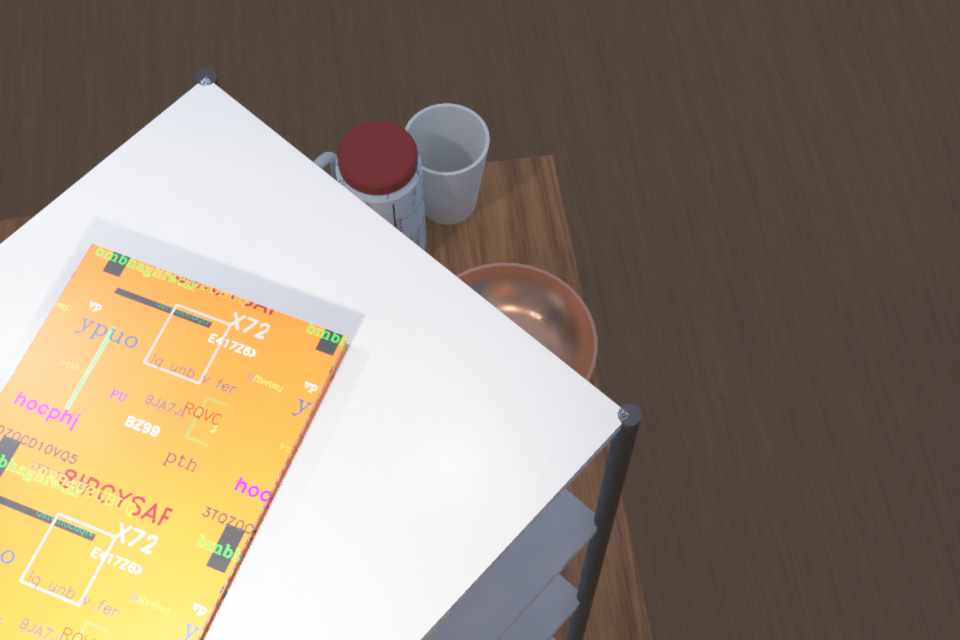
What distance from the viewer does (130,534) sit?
66.2 cm

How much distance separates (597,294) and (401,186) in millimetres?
1185

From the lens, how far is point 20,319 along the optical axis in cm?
72.5

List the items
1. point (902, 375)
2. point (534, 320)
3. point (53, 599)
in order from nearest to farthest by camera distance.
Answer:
point (53, 599) < point (534, 320) < point (902, 375)

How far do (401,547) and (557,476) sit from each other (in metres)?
0.08

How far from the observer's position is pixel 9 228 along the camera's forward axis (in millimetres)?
1308

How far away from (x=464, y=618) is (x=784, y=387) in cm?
151.2

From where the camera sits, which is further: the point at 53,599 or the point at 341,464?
the point at 341,464

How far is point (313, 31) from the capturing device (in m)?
2.56

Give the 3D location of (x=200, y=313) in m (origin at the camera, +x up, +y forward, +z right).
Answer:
(0.003, 0.716, -0.141)

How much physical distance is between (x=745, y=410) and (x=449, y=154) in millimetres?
1064

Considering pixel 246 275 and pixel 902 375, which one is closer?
pixel 246 275

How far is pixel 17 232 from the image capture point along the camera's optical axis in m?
0.75

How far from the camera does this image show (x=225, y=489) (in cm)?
67.2

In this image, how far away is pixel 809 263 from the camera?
7.700ft

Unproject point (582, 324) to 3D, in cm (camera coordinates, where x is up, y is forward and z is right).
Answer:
(-0.4, 123.4, 8.9)

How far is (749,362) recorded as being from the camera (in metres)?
2.26
